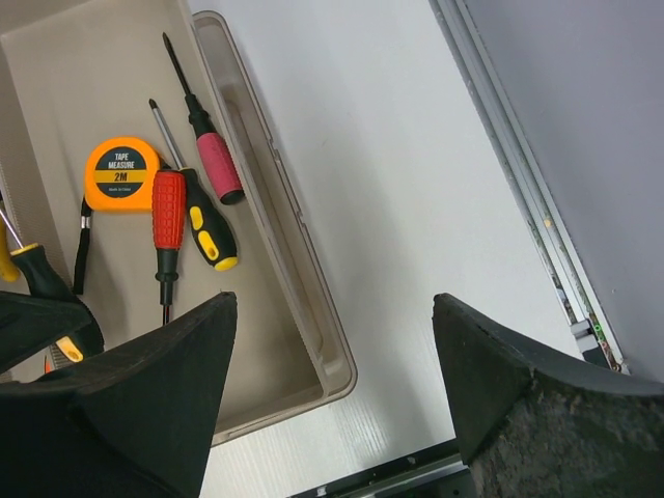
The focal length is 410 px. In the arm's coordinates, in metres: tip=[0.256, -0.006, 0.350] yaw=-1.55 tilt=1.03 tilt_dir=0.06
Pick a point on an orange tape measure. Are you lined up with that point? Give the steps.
Orange tape measure: at (122, 172)
Spot straight below the gripper: (354, 314)
Offset right in the picture ≈ -0.167 m
Offset up in the picture ≈ 0.101 m
Picture right, in the arm's axes = (cos(yaw), sin(yaw)) = (cos(-1.55), sin(-1.55)) = (0.021, -1.000)
Picture up, in the arm's axes = (-sin(yaw), cos(yaw)) = (1.000, 0.021)
Move = offset right * picture right + offset up * picture up = -0.167 * (0.021, -1.000) + 0.101 * (1.000, 0.021) = (0.097, 0.169) m
New position = tip + move = (0.256, -0.006) + (0.097, 0.169) = (0.353, 0.163) m
Distance to move = sqrt(0.097^2 + 0.169^2) = 0.195 m
Lined up (within 0.02 m)? 0.195 >= 0.02, so no
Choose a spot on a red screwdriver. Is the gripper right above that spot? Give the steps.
Red screwdriver: at (167, 213)
Spot straight below the gripper: (354, 314)
Offset right in the picture ≈ -0.127 m
Offset up in the picture ≈ 0.068 m
Picture right, in the arm's axes = (cos(yaw), sin(yaw)) = (cos(-1.55), sin(-1.55)) = (0.021, -1.000)
Picture up, in the arm's axes = (-sin(yaw), cos(yaw)) = (1.000, 0.021)
Move = offset right * picture right + offset up * picture up = -0.127 * (0.021, -1.000) + 0.068 * (1.000, 0.021) = (0.065, 0.128) m
New position = tip + move = (0.256, -0.006) + (0.065, 0.128) = (0.321, 0.122) m
Distance to move = sqrt(0.065^2 + 0.128^2) = 0.144 m
Lined up (within 0.02 m)? 0.144 >= 0.02, so no
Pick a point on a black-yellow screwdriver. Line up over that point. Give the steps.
Black-yellow screwdriver: at (208, 233)
Spot straight below the gripper: (354, 314)
Offset right in the picture ≈ -0.099 m
Offset up in the picture ≈ 0.054 m
Picture right, in the arm's axes = (cos(yaw), sin(yaw)) = (cos(-1.55), sin(-1.55)) = (0.021, -1.000)
Picture up, in the arm's axes = (-sin(yaw), cos(yaw)) = (1.000, 0.021)
Move = offset right * picture right + offset up * picture up = -0.099 * (0.021, -1.000) + 0.054 * (1.000, 0.021) = (0.052, 0.100) m
New position = tip + move = (0.256, -0.006) + (0.052, 0.100) = (0.308, 0.094) m
Distance to move = sqrt(0.052^2 + 0.100^2) = 0.113 m
Lined up before the move (within 0.02 m)? 0.113 >= 0.02, so no
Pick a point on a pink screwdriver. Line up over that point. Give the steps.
Pink screwdriver: at (215, 166)
Spot straight below the gripper: (354, 314)
Offset right in the picture ≈ -0.097 m
Offset up in the picture ≈ 0.104 m
Picture right, in the arm's axes = (cos(yaw), sin(yaw)) = (cos(-1.55), sin(-1.55)) = (0.021, -1.000)
Picture up, in the arm's axes = (-sin(yaw), cos(yaw)) = (1.000, 0.021)
Move = offset right * picture right + offset up * picture up = -0.097 * (0.021, -1.000) + 0.104 * (1.000, 0.021) = (0.102, 0.099) m
New position = tip + move = (0.256, -0.006) + (0.102, 0.099) = (0.358, 0.093) m
Distance to move = sqrt(0.102^2 + 0.099^2) = 0.142 m
Lined up before the move (within 0.02 m)? 0.142 >= 0.02, so no
